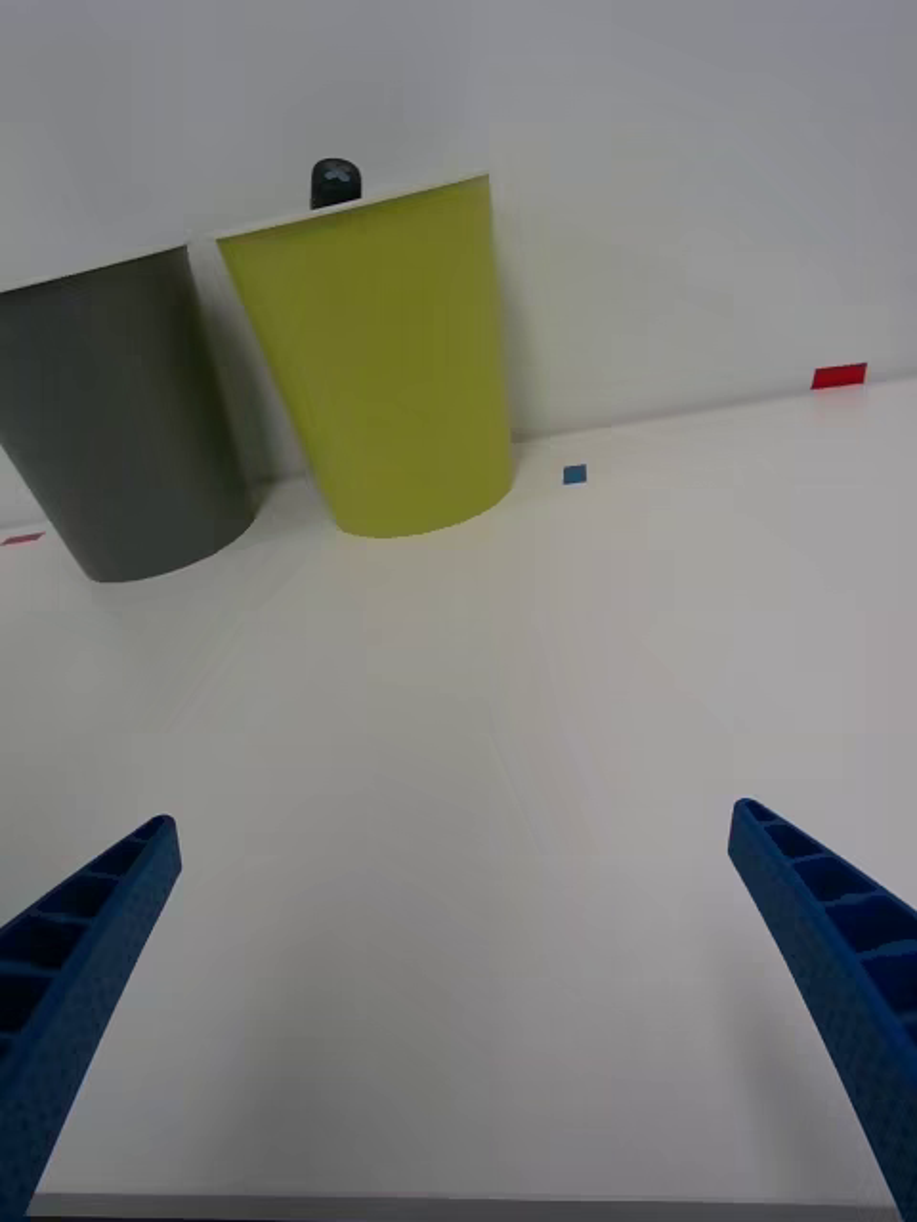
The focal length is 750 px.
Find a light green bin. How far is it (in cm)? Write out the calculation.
Location: (392, 365)
Endpoints: (351, 205), (419, 532)
Size in pixels = sqrt((419 - 351)^2 + (532 - 205)^2) = 334 px
Physical size: about 23.0 cm
Depth = focal length * physical size / size in pixels = 750 * 23.0 / 334 = 51.6 cm
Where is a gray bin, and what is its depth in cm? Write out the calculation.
Location: (119, 430)
Endpoints: (74, 275), (155, 575)
Size in pixels = sqrt((155 - 74)^2 + (575 - 275)^2) = 311 px
Physical size: about 23.1 cm
Depth = focal length * physical size / size in pixels = 750 * 23.1 / 311 = 55.7 cm
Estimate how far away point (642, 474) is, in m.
0.593
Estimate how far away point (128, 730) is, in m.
0.428
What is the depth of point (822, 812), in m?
0.285
